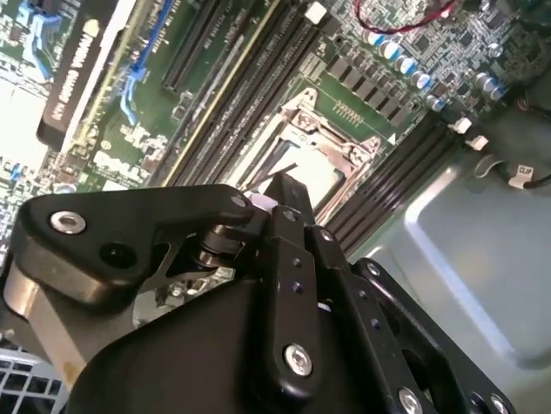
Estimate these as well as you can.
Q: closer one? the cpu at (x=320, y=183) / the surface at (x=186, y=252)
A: the surface at (x=186, y=252)
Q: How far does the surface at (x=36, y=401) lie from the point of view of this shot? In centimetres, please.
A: 22.7 cm
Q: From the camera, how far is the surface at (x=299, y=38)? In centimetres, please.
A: 17.8 cm
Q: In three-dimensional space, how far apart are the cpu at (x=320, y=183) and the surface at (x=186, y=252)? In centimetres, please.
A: 13.8 cm
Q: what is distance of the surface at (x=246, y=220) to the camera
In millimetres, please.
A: 110 mm
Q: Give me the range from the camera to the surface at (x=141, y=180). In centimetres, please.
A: 21.4 cm
